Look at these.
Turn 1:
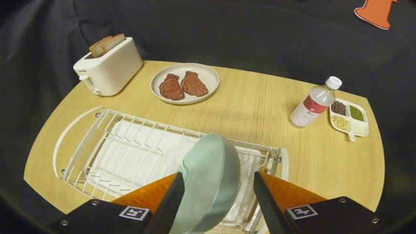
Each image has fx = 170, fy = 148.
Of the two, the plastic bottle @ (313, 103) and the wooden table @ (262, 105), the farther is the wooden table.
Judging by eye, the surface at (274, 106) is 44.2 cm from the camera.
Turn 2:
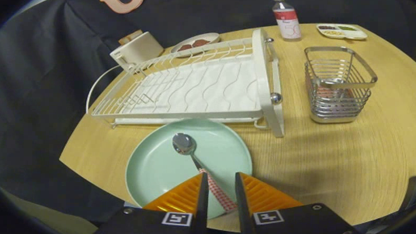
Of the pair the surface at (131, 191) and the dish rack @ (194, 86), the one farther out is the dish rack @ (194, 86).
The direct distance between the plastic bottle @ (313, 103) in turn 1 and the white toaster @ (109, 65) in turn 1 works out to 51.3 cm.
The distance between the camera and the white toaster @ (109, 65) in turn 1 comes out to 40.0 cm.
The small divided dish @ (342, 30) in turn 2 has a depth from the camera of 32.3 cm.
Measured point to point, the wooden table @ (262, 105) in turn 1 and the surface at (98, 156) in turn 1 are 45.0 cm apart.
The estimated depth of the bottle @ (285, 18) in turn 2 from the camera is 34.3 cm.
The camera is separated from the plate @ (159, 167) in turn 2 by 25.8 cm.
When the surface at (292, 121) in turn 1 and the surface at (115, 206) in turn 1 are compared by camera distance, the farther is the surface at (292, 121) in turn 1.
